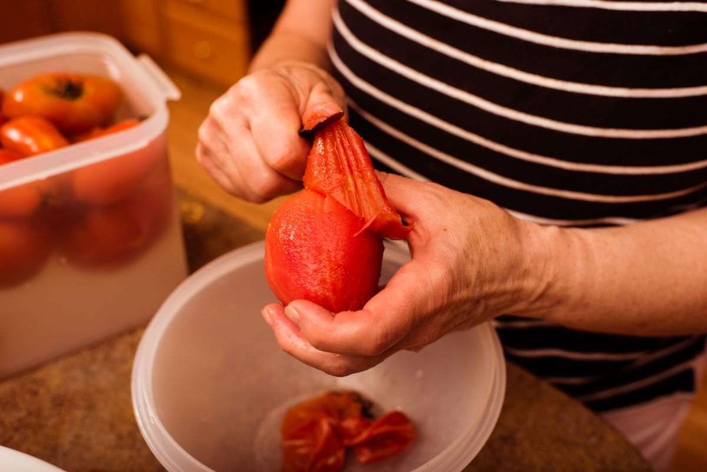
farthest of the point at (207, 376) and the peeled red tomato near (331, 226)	point at (207, 376)
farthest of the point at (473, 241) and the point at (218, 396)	point at (218, 396)
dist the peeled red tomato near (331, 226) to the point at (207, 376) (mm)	194
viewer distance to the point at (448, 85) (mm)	649
